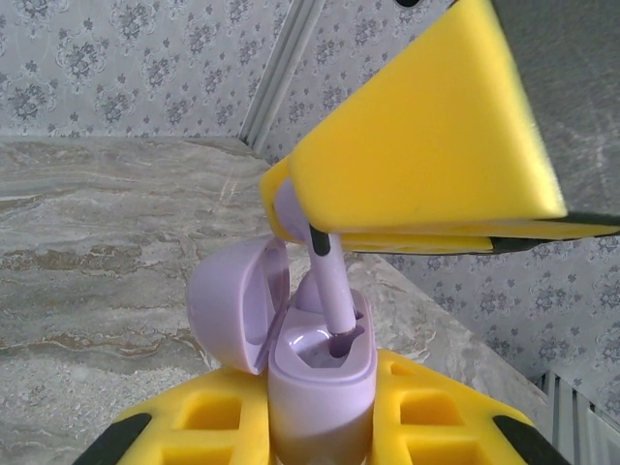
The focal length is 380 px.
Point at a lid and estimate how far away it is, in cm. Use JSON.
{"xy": [237, 290], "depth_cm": 6.4}
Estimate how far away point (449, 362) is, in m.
0.517
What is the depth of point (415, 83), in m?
0.049
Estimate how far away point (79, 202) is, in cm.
43.1
